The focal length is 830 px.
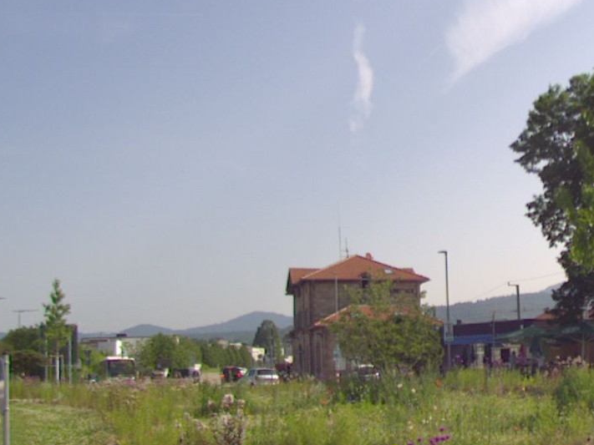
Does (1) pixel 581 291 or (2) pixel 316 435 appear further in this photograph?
(1) pixel 581 291

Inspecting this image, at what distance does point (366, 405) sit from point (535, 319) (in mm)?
31470

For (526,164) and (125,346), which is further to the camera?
(125,346)

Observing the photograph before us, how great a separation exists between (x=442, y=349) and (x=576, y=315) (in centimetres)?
1735

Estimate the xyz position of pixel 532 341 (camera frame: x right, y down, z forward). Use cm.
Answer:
(1170, 575, 4014)

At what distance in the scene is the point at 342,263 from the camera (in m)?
75.0

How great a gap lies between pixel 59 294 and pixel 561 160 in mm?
32097

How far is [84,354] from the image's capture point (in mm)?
75767

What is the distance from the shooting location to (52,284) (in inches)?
2186

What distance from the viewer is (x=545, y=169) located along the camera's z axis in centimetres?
4131

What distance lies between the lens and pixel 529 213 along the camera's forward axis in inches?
1828

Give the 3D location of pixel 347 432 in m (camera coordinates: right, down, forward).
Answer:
(0.54, 2.15, 8.76)

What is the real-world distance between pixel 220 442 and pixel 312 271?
225 feet

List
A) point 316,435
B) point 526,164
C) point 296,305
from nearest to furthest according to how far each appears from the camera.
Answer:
point 316,435, point 526,164, point 296,305

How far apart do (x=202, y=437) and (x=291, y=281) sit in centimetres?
6602

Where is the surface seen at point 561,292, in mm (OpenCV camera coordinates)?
(12307, 3085, 37510)

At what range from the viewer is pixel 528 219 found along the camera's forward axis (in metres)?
46.7

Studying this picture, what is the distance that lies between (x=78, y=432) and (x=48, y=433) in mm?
480

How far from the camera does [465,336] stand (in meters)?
49.3

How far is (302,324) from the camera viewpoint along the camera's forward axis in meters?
75.2

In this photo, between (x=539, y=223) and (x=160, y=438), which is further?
(x=539, y=223)

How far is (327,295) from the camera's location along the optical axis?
71.5 m

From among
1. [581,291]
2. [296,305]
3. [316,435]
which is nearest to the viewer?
[316,435]
